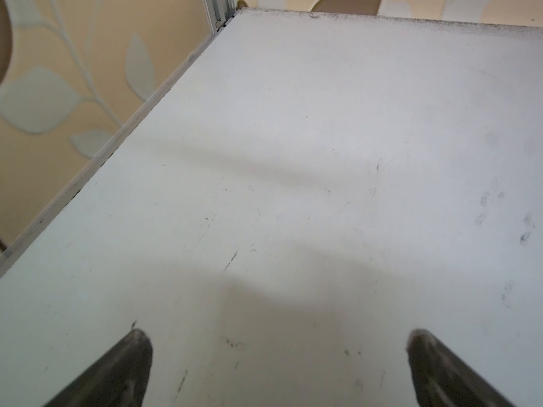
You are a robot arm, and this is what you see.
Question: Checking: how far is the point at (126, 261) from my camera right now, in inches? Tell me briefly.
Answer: The point at (126, 261) appears at a camera distance of 7.1 inches.

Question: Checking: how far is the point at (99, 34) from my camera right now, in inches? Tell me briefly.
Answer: The point at (99, 34) appears at a camera distance of 11.0 inches.

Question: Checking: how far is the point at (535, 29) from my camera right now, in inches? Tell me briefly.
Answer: The point at (535, 29) appears at a camera distance of 11.0 inches.

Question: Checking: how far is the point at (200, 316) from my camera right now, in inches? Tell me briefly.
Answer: The point at (200, 316) appears at a camera distance of 6.1 inches.

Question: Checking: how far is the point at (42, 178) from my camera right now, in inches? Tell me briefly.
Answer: The point at (42, 178) appears at a camera distance of 10.4 inches.

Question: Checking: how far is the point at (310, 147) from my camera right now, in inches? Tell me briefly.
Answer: The point at (310, 147) appears at a camera distance of 8.6 inches.

